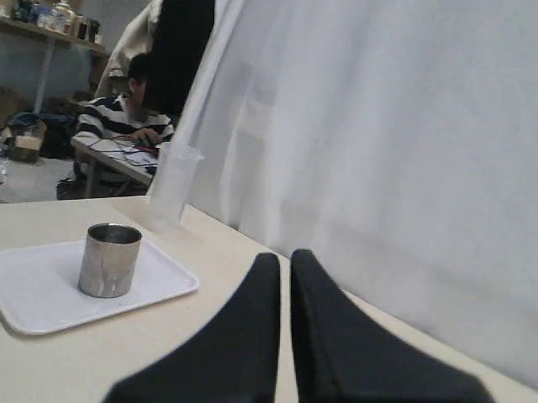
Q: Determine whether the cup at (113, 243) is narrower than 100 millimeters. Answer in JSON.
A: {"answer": true}
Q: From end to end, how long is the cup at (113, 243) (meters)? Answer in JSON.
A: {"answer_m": 0.104}
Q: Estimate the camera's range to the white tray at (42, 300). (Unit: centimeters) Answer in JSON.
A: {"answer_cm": 53.0}
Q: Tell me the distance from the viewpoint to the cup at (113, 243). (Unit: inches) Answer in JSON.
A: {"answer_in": 21.5}
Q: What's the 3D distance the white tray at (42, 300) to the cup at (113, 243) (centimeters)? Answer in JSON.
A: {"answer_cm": 10.8}
